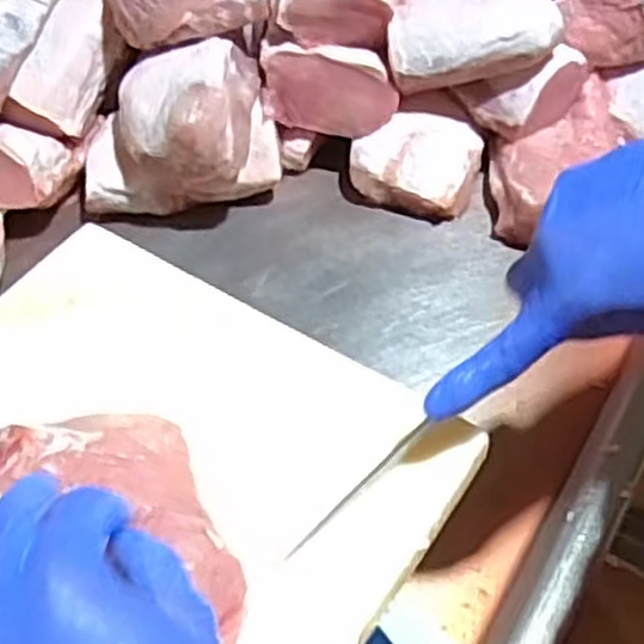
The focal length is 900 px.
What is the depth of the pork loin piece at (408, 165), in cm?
84.7
